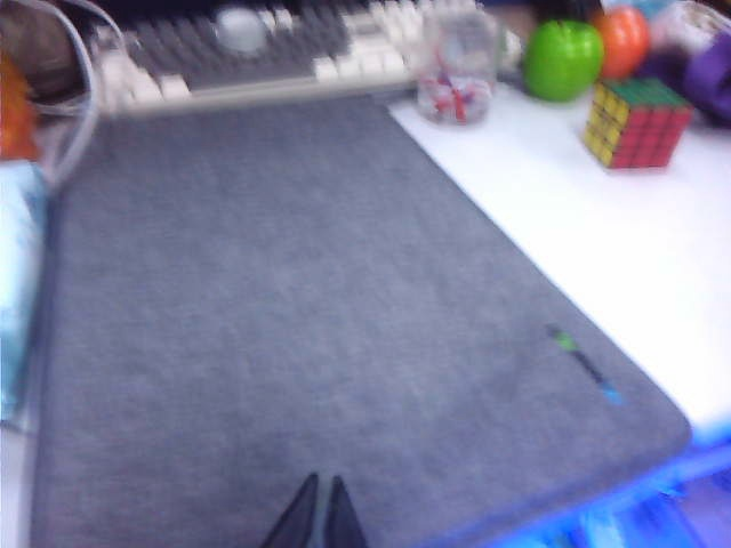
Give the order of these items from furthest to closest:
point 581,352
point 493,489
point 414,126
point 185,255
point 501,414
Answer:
1. point 414,126
2. point 185,255
3. point 581,352
4. point 501,414
5. point 493,489

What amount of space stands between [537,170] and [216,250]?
0.926 feet

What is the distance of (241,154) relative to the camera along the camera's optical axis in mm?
398

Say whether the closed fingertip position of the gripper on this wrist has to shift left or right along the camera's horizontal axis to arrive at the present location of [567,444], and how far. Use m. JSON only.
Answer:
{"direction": "right", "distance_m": 0.090}

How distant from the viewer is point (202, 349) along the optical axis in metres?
0.254

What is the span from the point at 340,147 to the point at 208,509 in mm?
293

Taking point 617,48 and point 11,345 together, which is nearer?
point 11,345

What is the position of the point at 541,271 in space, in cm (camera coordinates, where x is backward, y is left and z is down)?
(-31.6, -10.1, -0.3)

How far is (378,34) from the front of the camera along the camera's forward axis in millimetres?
551

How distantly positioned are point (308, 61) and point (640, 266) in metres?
0.351

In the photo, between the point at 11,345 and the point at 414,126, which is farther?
the point at 414,126

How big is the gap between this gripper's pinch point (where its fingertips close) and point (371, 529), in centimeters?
11.0

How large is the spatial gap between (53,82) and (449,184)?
364mm

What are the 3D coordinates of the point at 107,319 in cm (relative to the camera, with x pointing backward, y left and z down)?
(-26.8, 13.7, 2.2)

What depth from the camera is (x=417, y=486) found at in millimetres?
203

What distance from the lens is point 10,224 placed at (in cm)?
30.7

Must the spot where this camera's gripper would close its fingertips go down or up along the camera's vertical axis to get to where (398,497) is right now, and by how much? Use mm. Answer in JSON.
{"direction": "down", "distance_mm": 47}

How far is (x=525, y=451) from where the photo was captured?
21.6 cm

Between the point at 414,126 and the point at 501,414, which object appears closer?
the point at 501,414

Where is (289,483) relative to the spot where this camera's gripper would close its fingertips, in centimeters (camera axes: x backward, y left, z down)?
(-10.8, 2.4, 4.3)

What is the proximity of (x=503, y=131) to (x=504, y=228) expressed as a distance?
0.528ft

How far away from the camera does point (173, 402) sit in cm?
23.0

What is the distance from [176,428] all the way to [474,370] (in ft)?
0.448

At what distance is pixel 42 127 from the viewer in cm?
44.5

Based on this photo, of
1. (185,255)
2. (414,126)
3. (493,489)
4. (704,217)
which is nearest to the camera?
(493,489)

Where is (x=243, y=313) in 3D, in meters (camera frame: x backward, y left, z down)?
(-0.274, 0.069, 0.020)

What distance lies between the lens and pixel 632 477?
0.705 ft
